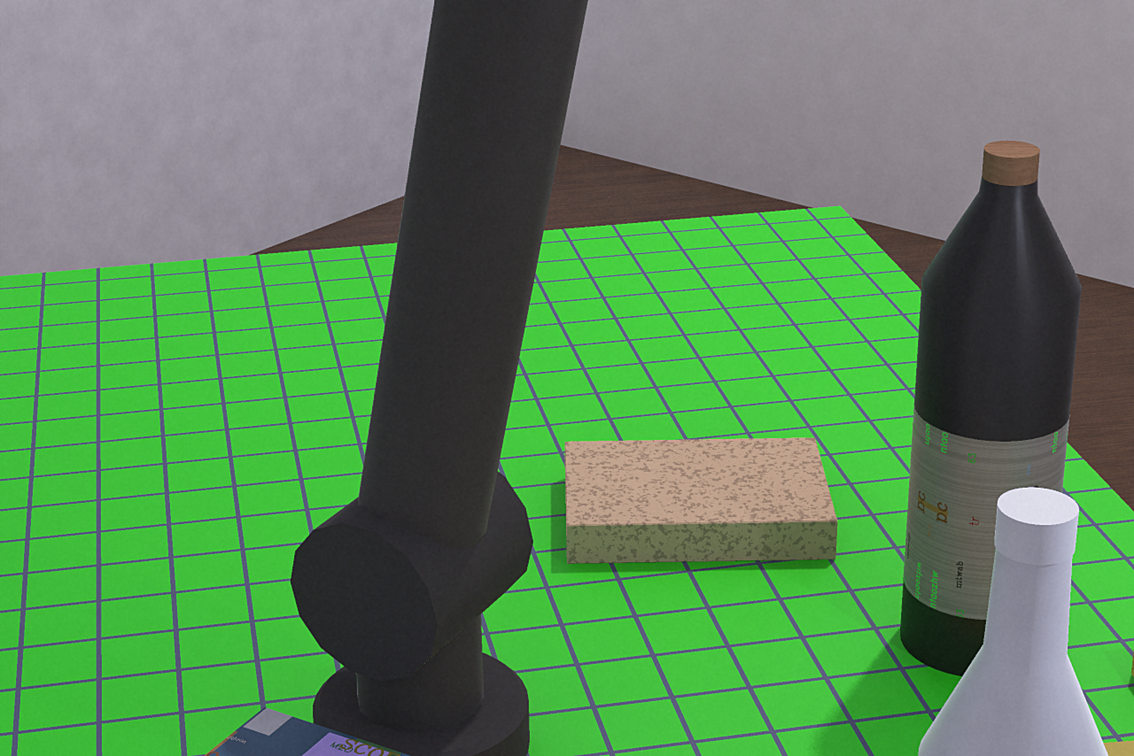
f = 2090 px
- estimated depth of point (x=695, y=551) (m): 1.36
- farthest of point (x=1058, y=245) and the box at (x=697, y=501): box at (x=697, y=501)
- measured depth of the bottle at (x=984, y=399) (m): 1.16
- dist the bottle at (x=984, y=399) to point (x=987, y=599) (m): 0.13
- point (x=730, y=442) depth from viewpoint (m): 1.45
